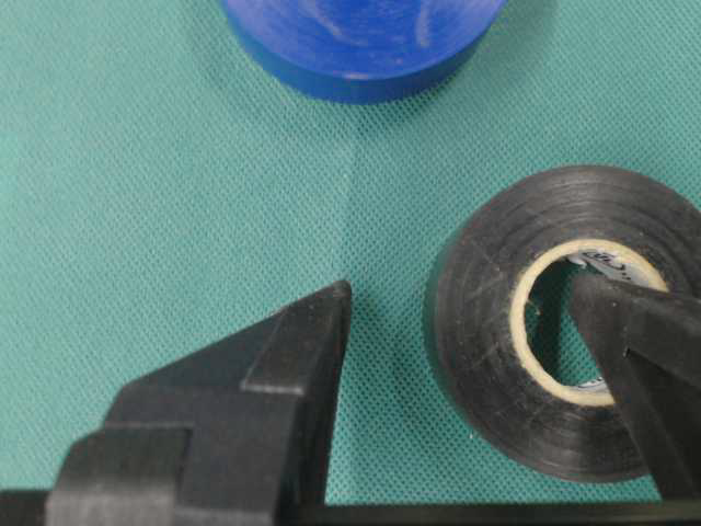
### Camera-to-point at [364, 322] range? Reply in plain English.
Somewhere near 17.2 cm.

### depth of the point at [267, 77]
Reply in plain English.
Estimated at 17.5 cm.

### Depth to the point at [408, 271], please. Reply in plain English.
Roughly 17.3 cm.

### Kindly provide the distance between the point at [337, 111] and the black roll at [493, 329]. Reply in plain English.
That's roughly 6.5 cm.

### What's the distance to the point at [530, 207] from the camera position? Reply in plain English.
About 15.6 cm.

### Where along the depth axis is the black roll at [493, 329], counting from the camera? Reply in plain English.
Depth: 15.4 cm.

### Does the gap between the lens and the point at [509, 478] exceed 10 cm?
Yes.

